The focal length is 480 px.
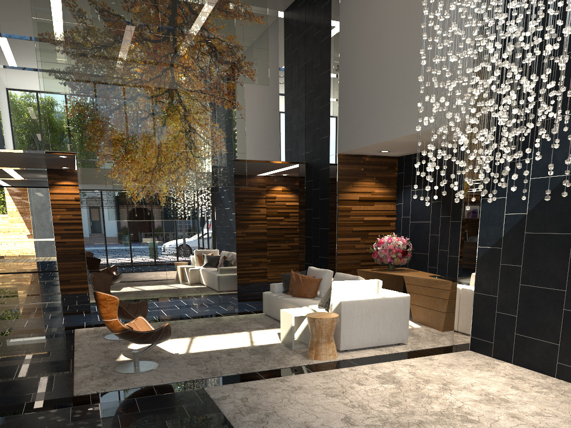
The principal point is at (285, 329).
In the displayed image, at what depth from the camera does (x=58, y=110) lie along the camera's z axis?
7204 millimetres

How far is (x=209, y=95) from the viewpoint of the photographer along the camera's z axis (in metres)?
8.00

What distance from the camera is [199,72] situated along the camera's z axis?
25.8 ft

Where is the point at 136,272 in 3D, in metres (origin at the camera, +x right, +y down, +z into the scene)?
(-2.78, -1.07, 8.99)

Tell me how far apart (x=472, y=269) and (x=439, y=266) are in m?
2.47

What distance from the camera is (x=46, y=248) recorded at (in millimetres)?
16417

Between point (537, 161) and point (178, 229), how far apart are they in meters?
6.24

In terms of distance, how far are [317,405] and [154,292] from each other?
19.0 ft

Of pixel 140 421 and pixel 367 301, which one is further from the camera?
pixel 367 301

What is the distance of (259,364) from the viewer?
557cm

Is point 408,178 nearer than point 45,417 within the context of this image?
No

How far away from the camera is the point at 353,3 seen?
7732 mm

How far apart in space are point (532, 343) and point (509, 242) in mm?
1142

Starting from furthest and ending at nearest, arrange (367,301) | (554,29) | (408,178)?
(408,178) → (367,301) → (554,29)

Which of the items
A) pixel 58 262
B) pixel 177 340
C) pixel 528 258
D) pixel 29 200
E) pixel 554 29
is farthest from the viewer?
pixel 29 200

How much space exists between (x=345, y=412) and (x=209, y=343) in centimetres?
292

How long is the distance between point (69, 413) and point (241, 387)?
1573mm

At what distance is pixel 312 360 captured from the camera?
5717mm

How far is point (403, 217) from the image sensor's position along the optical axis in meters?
9.13

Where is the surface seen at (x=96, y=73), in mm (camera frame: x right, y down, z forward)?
(-2867, -3893, 7303)

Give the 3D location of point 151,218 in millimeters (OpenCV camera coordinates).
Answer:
(-2240, -1850, 8030)

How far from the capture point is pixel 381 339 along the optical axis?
20.3 feet

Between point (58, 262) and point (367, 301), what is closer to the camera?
point (367, 301)
